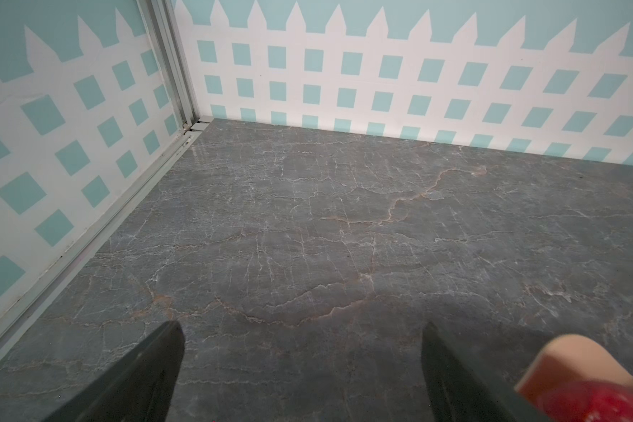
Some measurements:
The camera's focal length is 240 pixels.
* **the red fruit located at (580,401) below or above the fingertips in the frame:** below
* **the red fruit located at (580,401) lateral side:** right
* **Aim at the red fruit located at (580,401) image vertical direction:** down
